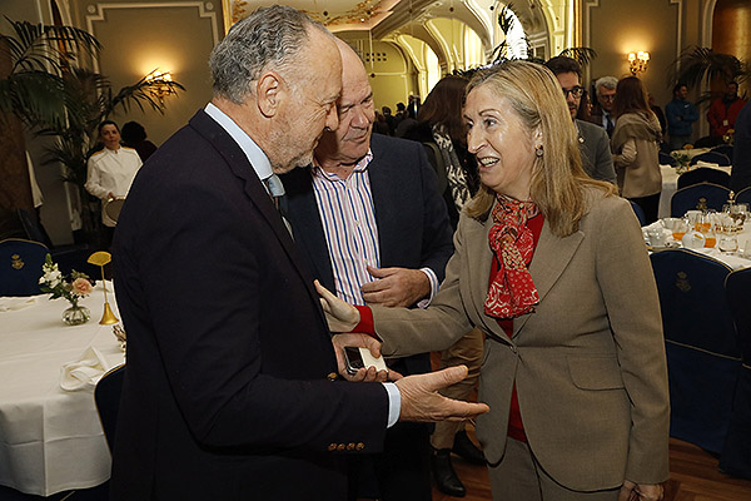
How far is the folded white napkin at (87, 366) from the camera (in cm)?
224.9
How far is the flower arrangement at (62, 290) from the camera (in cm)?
292.2
